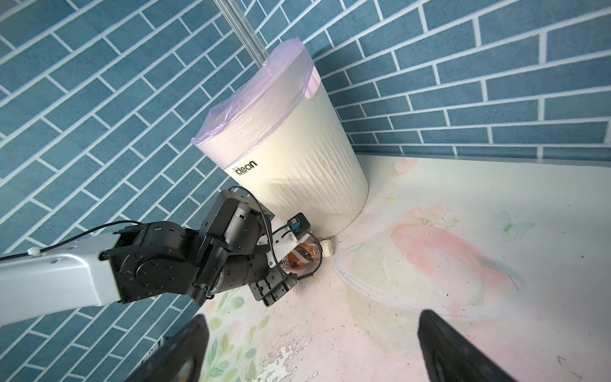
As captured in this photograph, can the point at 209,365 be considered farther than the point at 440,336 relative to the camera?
Yes

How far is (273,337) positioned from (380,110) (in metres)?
0.503

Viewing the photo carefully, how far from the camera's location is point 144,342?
595mm

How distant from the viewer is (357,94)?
1.664 feet

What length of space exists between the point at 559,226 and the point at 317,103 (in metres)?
0.364

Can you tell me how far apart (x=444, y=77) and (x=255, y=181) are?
14.08 inches

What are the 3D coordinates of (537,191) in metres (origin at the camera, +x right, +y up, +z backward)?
(0.325, 0.012, -0.308)

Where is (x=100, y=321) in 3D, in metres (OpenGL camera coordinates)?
(-0.522, -0.281, -0.531)

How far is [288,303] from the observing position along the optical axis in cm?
43.5

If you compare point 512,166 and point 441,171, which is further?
point 441,171

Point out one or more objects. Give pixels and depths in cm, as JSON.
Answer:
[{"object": "lined bin", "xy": [298, 172], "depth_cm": 37.6}, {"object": "floral tabletop", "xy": [430, 251], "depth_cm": 34.1}]

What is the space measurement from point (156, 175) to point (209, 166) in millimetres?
127

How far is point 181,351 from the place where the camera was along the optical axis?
7.4 centimetres

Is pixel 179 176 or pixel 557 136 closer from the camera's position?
pixel 557 136

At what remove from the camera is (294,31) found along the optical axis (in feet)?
1.616

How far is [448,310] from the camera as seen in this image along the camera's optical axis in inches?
11.03

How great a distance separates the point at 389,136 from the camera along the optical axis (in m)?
0.541

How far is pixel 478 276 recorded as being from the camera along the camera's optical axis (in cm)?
28.4
